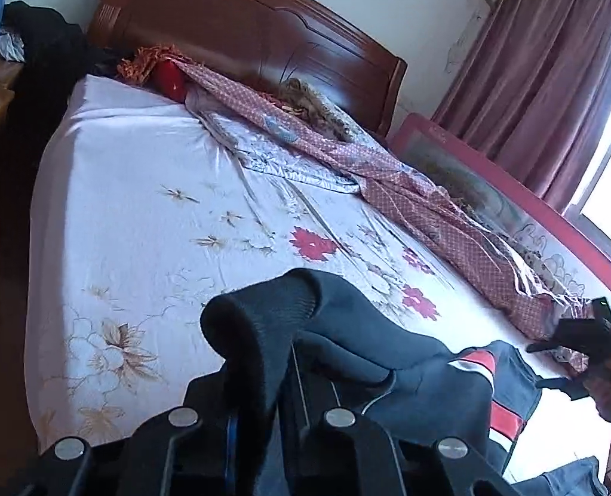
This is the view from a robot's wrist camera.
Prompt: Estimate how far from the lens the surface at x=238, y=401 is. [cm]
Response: It's about 8.5 cm away.

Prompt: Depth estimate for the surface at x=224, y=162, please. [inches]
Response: Roughly 31.3 in.

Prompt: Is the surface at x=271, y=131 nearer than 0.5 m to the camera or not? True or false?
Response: false

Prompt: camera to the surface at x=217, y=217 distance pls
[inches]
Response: That's 21.5 in.

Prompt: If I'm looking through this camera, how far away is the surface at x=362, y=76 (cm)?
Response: Somewhere near 202.5 cm.

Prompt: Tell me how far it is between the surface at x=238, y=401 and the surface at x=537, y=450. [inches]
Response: 25.0 in or so.

